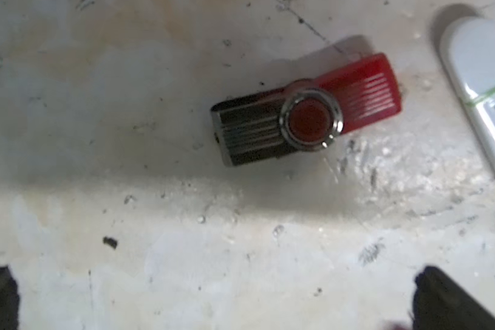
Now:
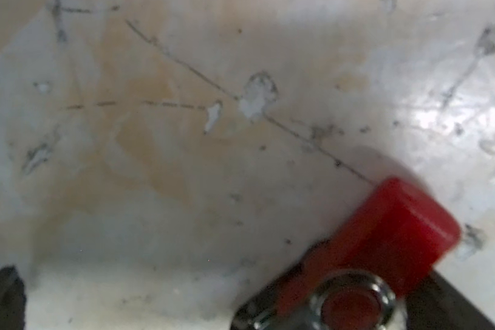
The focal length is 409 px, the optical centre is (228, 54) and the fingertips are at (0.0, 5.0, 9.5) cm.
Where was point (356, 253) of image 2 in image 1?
[321, 87]
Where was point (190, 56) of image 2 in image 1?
out of view
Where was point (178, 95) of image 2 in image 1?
out of view
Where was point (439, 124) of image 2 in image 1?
out of view
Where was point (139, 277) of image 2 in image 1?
[148, 107]
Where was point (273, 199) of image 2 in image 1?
[253, 47]
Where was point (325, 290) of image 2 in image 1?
[291, 101]
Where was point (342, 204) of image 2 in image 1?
[302, 54]
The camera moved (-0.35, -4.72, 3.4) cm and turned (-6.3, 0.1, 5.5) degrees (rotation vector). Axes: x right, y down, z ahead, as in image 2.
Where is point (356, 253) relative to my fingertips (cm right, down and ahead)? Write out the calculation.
Match in image 1: (321, 87)
Lens distortion: small
Without the rotation = (321, 87) rotated by (6.3, -0.1, -5.5) degrees = (321, 33)
Shift in y = 33 − 253 = -220 px
Pixels from centre = 33 − 54 = -21 px
Depth = (focal length × move down − pixels from centre × move ahead) / shift = (409 × (-4.72) − (-21) × 3.4) / (-220) = (-1930.48 − (-71.4)) / (-220) = -1859.08 / (-220) = 8.5 cm
Right of the camera ≈ 2.7 cm
Down from the camera ≈ 3.9 cm
Offset = (right, down, depth) − fingertips = (2.7, 3.9, 8.5) − (0.0, 5.0, 9.5) = (2.7, -1.1, -1.0) cm
Between the fingers? maybe
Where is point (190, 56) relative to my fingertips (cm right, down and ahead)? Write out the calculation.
Match in image 1: out of view, so can't triangulate
Depth by eye ≈ 8.3 cm
Right of the camera = (x − centre x) × depth / focal length = (190 − 228) × 8.3 / 409 = -0.8 cm
Down from the camera = (y − centre y) × depth / focal length = (56 − 54) × 8.3 / 409 = 0.0 cm
Offset = (right, down, depth) − fingertips = (-0.8, 0.0, 8.3) − (0.0, 5.0, 9.5) = (-0.8, -5.0, -1.2) cm
Between the fingers? no
